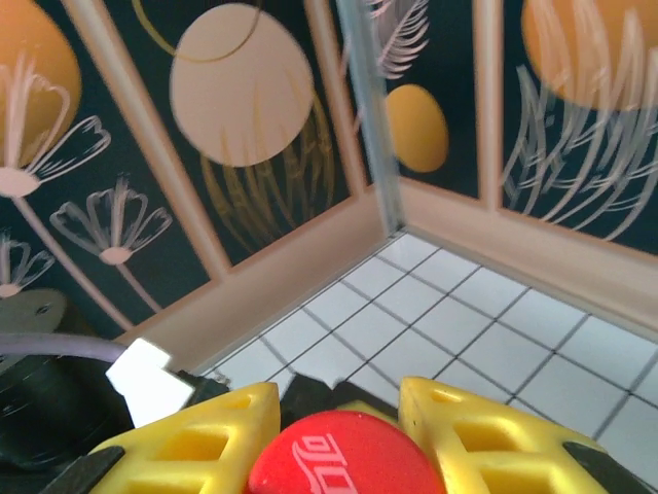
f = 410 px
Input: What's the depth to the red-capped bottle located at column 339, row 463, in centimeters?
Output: ~5.8cm
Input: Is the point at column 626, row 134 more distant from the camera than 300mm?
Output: Yes
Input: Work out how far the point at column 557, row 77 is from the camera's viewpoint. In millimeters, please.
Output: ~531mm
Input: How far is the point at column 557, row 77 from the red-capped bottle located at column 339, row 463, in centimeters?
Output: ~61.8cm
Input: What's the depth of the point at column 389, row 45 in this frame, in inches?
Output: ~28.8in
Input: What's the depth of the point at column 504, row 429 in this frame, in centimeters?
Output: ~6.8cm
